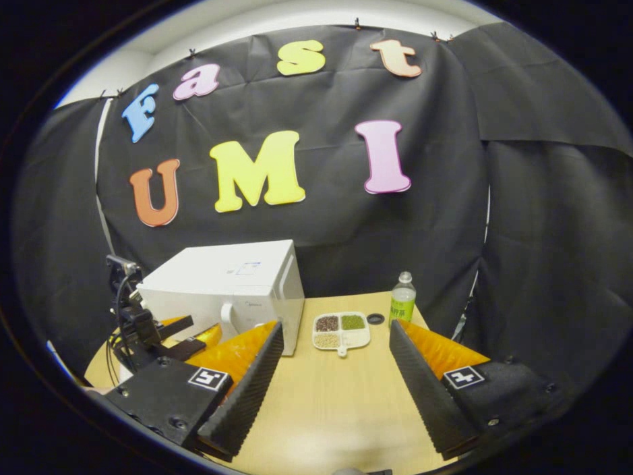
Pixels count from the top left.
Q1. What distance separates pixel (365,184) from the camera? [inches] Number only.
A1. 29.5

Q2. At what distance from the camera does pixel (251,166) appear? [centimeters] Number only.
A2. 76.1

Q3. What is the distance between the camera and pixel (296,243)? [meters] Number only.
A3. 0.824

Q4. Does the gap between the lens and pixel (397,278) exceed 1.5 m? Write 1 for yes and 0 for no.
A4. 0

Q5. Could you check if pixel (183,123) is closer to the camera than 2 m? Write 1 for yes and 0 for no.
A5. 1

